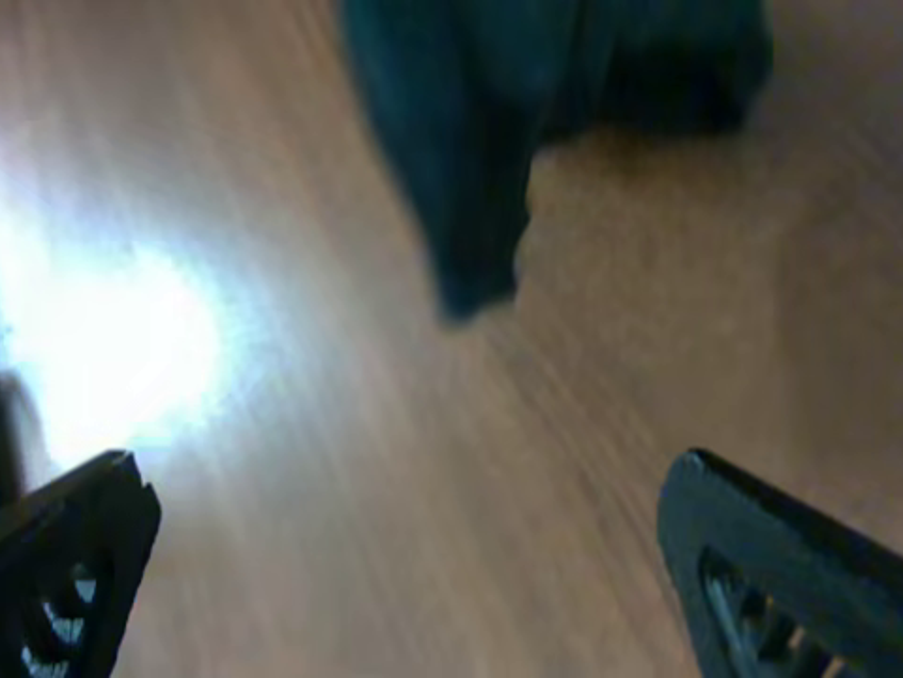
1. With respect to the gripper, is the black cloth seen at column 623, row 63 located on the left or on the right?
right
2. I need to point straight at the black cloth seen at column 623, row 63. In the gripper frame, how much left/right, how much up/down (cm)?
right by 10.7 cm; up by 7.0 cm
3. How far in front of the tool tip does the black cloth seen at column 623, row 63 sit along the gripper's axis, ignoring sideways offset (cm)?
26.3 cm
